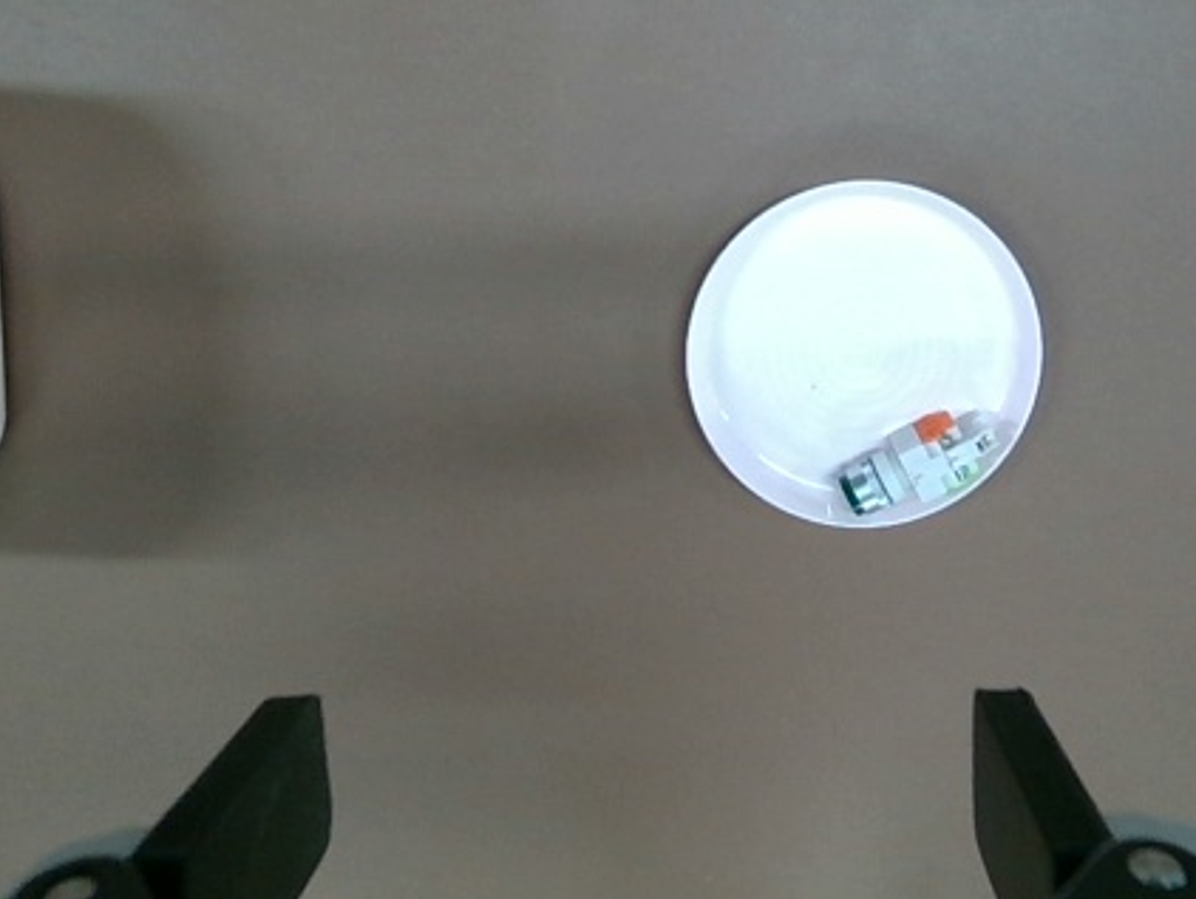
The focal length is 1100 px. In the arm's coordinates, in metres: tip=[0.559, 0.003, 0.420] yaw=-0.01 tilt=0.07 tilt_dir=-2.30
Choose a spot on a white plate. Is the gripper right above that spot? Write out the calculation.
White plate: pixel (865, 310)
Where the gripper would land: (729, 296)
Offset right in the picture ≈ 0.071 m
Offset up in the picture ≈ -0.008 m
Picture right, in the arm's axes = (cos(yaw), sin(yaw)) = (cos(-0.01), sin(-0.01)) = (1.000, -0.010)
Picture up, in the arm's axes = (-sin(yaw), cos(yaw)) = (0.010, 1.000)
Move = offset right × picture right + offset up × picture up = 0.071 × (1.000, -0.010) + (-0.008) × (0.010, 1.000) = (0.071, -0.009) m
Goal = tip + move = (0.559, 0.003) + (0.071, -0.009) = (0.630, -0.006) m
Distance to move = √(0.071² + (-0.009)²) = 0.072 m
Lined up (within 0.02 m)? 0.072 ≥ 0.02, so no
